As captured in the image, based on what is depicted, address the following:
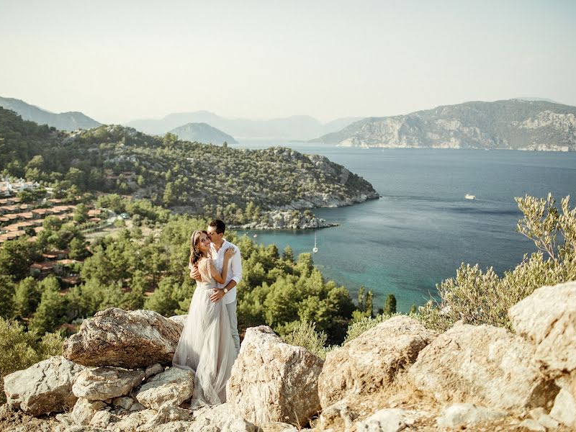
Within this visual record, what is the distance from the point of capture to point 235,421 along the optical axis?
4.77 metres

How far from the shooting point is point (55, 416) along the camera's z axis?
6216mm

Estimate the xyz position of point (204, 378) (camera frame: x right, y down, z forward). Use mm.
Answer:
(-1424, 2754, 6295)

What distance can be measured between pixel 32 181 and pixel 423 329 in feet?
273

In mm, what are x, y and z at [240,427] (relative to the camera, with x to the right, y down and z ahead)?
(-590, 2636, 4638)

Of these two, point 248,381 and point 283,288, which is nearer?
point 248,381

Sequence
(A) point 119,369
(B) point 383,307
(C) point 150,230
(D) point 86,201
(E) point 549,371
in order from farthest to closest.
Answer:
(D) point 86,201 > (C) point 150,230 > (B) point 383,307 > (A) point 119,369 > (E) point 549,371

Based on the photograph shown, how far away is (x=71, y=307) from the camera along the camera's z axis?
28642mm

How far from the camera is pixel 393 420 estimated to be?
384 centimetres

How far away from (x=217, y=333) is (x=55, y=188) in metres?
73.6

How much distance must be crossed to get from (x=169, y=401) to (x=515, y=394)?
473cm

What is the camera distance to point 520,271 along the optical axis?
8706 millimetres

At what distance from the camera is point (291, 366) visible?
17.5 feet

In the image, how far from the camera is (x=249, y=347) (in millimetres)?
5814

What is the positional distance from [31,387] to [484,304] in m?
10.7

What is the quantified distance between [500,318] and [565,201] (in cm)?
299

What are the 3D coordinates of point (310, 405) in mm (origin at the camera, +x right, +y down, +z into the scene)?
(315, 2647, 5224)

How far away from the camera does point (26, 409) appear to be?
6.21 m

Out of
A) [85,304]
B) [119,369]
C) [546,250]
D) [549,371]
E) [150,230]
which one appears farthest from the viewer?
[150,230]

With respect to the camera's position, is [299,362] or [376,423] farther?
[299,362]

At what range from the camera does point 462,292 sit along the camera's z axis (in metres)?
10.6

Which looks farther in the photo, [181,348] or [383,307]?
[383,307]

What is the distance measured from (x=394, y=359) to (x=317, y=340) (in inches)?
475
